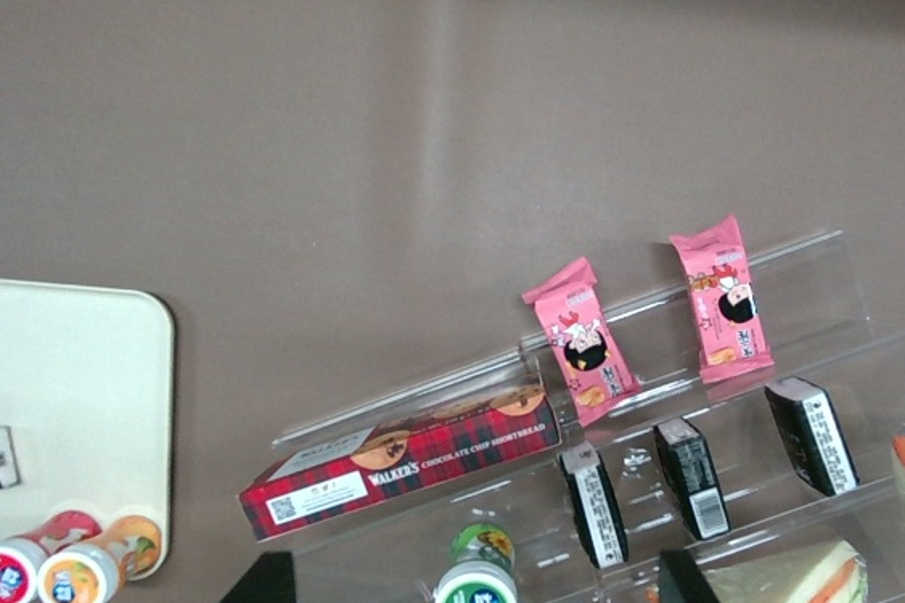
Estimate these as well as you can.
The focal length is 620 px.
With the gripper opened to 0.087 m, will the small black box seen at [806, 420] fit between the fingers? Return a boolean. True
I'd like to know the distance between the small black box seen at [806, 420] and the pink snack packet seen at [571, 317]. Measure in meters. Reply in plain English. About 0.183 m apart.
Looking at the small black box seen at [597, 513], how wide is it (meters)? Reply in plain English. 0.030 m wide.
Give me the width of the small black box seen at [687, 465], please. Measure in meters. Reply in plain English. About 0.032 m.
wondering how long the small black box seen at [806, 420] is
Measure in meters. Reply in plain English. Probably 0.085 m.
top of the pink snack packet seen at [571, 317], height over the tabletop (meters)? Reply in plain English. It reaches 0.066 m.
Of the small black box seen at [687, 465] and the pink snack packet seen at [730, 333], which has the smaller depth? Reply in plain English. The small black box, by the look of it.
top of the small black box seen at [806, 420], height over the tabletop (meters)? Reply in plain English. Its top is 0.142 m up.
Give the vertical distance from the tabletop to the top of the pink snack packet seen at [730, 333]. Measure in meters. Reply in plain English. Its top is 0.066 m up.
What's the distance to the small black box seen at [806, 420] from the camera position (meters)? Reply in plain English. Somewhere near 0.416 m.
